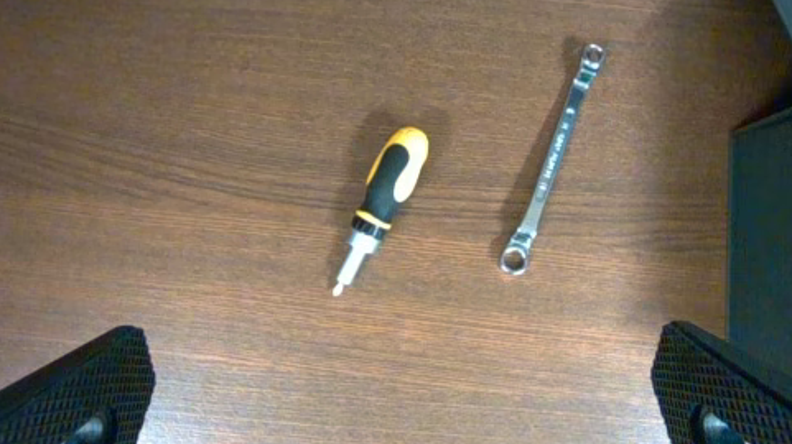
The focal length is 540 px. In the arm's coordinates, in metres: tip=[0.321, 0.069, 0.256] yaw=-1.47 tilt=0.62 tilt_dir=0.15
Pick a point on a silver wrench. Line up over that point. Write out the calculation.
Silver wrench: pixel (593, 55)
Where the gripper would land: (417, 280)
Offset right in the image: about 0.122 m
Offset up in the image: about 0.154 m
Image right, in the arm's axes = (cos(yaw), sin(yaw)) = (cos(-1.47), sin(-1.47)) = (0.101, -0.995)
Image up, in the arm's axes = (-sin(yaw), cos(yaw)) = (0.995, 0.101)
Move = offset right * image right + offset up * image up = 0.122 * (0.101, -0.995) + 0.154 * (0.995, 0.101) = (0.166, -0.106) m
Target = tip + move = (0.321, 0.069) + (0.166, -0.106) = (0.487, -0.037) m
Distance to move = sqrt(0.166^2 + (-0.106)^2) = 0.197 m
Already lined up (within 0.02 m)? 0.197 >= 0.02, so no
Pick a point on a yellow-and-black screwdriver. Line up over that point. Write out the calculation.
Yellow-and-black screwdriver: pixel (402, 155)
Where the gripper would land: (417, 280)
Offset right in the image: about -0.009 m
Offset up in the image: about 0.079 m
Image right, in the arm's axes = (cos(yaw), sin(yaw)) = (cos(-1.47), sin(-1.47)) = (0.101, -0.995)
Image up, in the arm's axes = (-sin(yaw), cos(yaw)) = (0.995, 0.101)
Move = offset right * image right + offset up * image up = -0.009 * (0.101, -0.995) + 0.079 * (0.995, 0.101) = (0.078, 0.017) m
Target = tip + move = (0.321, 0.069) + (0.078, 0.017) = (0.399, 0.086) m
Distance to move = sqrt(0.078^2 + 0.017^2) = 0.080 m
Already lined up (within 0.02 m)? 0.080 >= 0.02, so no
